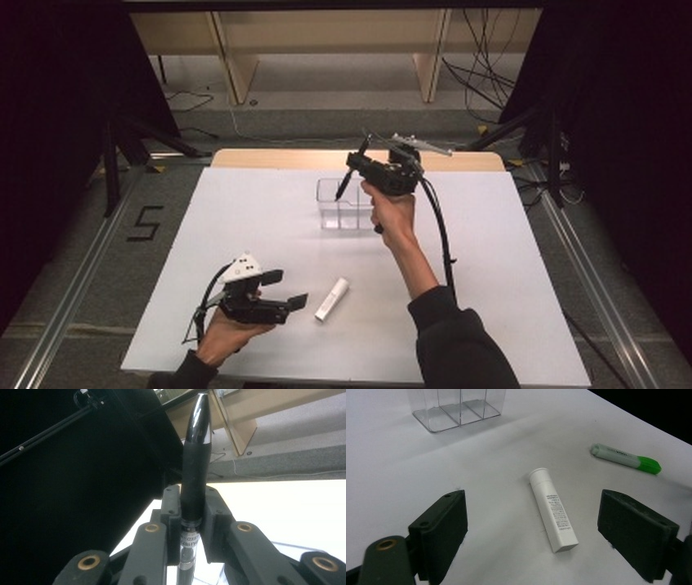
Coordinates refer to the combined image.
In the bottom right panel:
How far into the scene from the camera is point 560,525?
16.3cm

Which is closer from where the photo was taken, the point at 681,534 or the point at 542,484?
the point at 542,484

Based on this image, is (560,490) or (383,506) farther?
(560,490)

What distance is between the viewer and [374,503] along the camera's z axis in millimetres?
155

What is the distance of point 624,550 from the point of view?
8.1 cm

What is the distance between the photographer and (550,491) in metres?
0.185

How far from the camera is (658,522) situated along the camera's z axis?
0.066m

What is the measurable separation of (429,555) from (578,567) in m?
0.143

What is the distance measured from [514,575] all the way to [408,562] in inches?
4.34

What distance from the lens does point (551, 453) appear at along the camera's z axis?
270 millimetres

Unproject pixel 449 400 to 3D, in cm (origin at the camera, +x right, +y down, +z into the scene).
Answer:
(-8.6, -10.6, 21.7)

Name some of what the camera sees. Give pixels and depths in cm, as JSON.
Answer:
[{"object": "white tube", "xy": [552, 510], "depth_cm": 17.2}, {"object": "green highlighter", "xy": [628, 458], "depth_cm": 28.8}]

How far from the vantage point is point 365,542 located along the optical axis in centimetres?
13.5

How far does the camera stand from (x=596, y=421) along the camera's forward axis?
0.388 m

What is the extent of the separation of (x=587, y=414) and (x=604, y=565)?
1.113 ft

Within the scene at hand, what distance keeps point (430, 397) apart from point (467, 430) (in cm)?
6.5

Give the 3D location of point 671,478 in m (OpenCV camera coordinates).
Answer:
(0.268, -0.015, 0.310)

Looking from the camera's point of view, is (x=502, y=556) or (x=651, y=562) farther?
(x=502, y=556)
